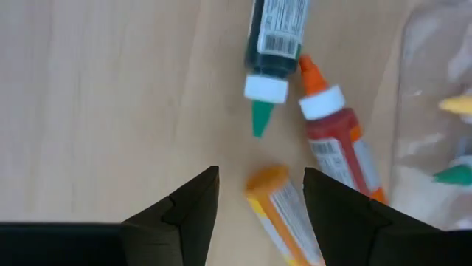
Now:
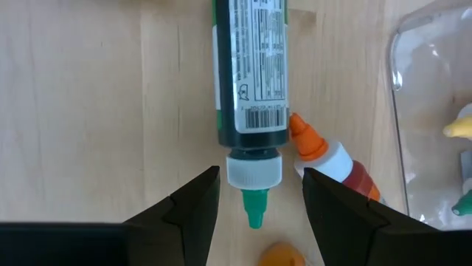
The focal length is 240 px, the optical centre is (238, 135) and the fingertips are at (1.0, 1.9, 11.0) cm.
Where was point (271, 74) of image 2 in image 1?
[291, 12]
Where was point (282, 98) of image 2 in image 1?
[295, 34]
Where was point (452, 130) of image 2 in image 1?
[446, 103]
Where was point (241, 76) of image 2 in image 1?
[269, 10]
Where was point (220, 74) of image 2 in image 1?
[255, 5]
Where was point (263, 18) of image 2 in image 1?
out of view
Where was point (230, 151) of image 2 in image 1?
[252, 71]
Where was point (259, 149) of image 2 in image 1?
[272, 68]
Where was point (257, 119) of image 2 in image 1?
[274, 44]
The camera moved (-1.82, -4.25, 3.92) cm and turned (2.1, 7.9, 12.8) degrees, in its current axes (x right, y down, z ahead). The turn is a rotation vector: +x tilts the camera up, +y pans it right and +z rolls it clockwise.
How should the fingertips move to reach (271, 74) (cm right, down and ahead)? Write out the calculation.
Same point in image 1: (291, 12)
Lens distortion: small
Corrected for the turn = (291, 12) rotated by (-2.1, -7.9, -12.8) degrees = (230, 20)
Shift in y = 20 − 74 = -54 px
Pixels from centre = 20 − 135 = -115 px
Depth = (focal length × move down − pixels from centre × move ahead) / shift = (240 × (-4.25) − (-115) × 3.92) / (-54) = (-1020 − (-450.8)) / (-54) = -569.2 / (-54) = 10.5 cm
Right of the camera = (x − centre x) × depth / focal length = (271 − 238) × 10.5 / 240 = 1.4 cm
Down from the camera = (y − centre y) × depth / focal length = (74 − 135) × 10.5 / 240 = -2.7 cm
Offset = (right, down, depth) − fingertips = (1.4, -2.7, 10.5) − (1.0, 1.9, 11.0) = (0.4, -4.6, -0.5) cm
If I closed now, would that point be between the fingertips? no
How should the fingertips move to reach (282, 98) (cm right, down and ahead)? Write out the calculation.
Same point in image 1: (295, 34)
Lens distortion: small
Corrected for the turn = (295, 34) rotated by (-2.1, -7.9, -12.8) degrees = (239, 40)
Shift in y = 40 − 98 = -58 px
Pixels from centre = 40 − 135 = -95 px
Depth = (focal length × move down − pixels from centre × move ahead) / shift = (240 × (-4.25) − (-95) × 3.92) / (-58) = (-1020 − (-372.4)) / (-58) = -647.6 / (-58) = 11.2 cm
Right of the camera = (x − centre x) × depth / focal length = (282 − 238) × 11.2 / 240 = 2.1 cm
Down from the camera = (y − centre y) × depth / focal length = (98 − 135) × 11.2 / 240 = -1.7 cm
Offset = (right, down, depth) − fingertips = (2.1, -1.7, 11.2) − (1.0, 1.9, 11.0) = (1.1, -3.6, 0.2) cm
If I closed now, would that point be between the fingertips? no
